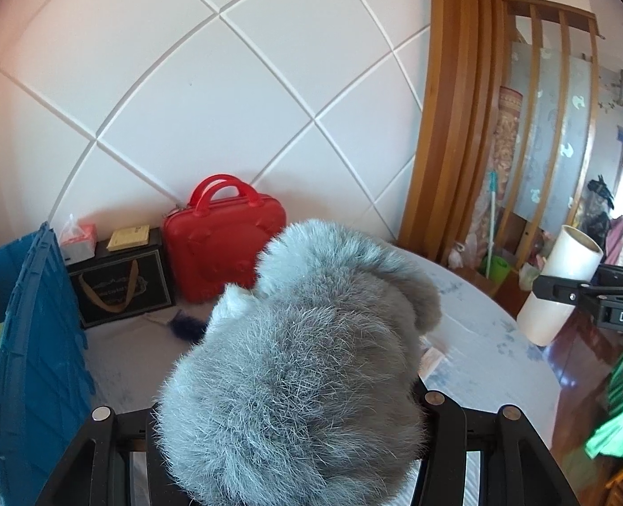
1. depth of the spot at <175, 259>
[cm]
56.6 cm
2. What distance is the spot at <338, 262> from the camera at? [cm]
9.1 cm
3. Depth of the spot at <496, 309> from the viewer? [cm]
73.4 cm
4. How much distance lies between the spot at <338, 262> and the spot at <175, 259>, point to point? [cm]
57.0 cm
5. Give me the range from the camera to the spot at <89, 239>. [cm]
46.2 cm
